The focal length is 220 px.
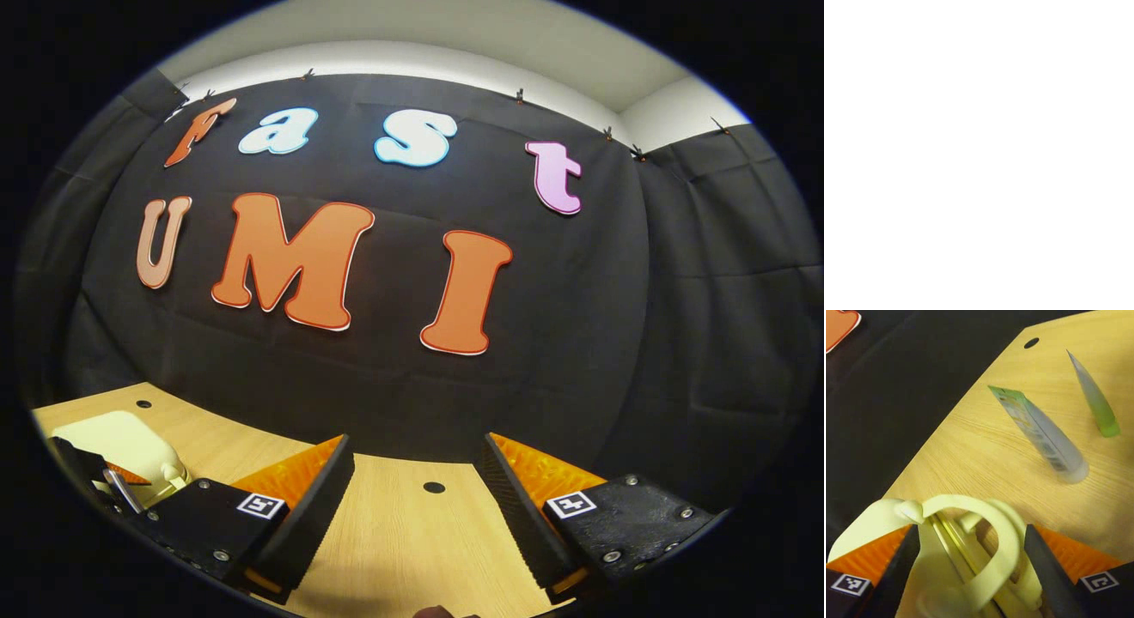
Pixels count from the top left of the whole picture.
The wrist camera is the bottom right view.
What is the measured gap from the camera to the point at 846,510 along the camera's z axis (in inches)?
25.13

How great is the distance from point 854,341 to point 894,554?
0.615 metres

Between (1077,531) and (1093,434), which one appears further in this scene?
(1093,434)

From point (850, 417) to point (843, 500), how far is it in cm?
32.0

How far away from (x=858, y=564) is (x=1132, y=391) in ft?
1.200

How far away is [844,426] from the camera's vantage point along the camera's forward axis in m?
0.530

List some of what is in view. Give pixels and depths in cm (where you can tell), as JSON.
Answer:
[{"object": "black cloth wall", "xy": [915, 357], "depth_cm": 54.7}, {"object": "tabletop", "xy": [1031, 342]}, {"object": "translucent green tube", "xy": [1096, 398]}]

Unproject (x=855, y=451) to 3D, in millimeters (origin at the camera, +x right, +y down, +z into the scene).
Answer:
(-376, -32, 579)

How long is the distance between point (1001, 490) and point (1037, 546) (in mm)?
213

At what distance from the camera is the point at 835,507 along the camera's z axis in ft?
2.003

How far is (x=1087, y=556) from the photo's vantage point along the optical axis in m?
0.095

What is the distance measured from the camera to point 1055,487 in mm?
266

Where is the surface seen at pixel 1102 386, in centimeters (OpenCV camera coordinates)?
(20.2, -13.5, 29.3)

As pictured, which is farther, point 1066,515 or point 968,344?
point 968,344

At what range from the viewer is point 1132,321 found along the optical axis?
0.289 meters

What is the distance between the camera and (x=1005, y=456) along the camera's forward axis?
1.219 feet

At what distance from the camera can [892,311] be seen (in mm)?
433
